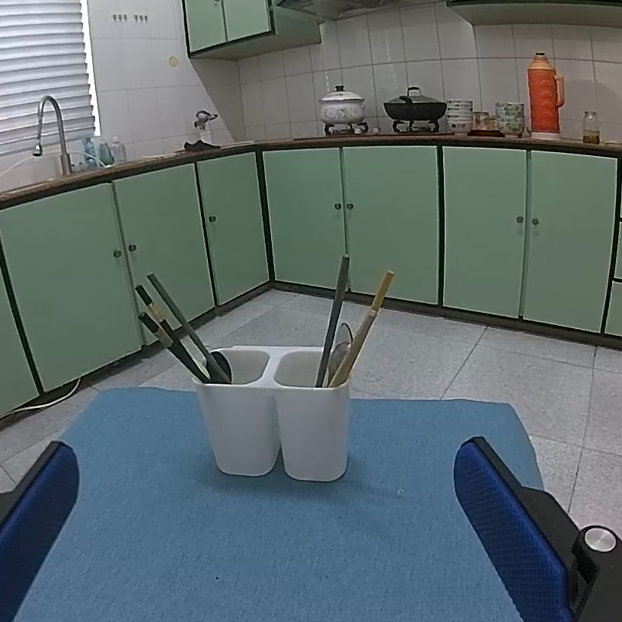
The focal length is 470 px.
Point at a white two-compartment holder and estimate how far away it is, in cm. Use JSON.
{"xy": [272, 407], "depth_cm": 44.2}
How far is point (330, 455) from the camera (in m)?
0.449
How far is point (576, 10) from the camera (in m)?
1.273
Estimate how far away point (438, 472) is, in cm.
44.9
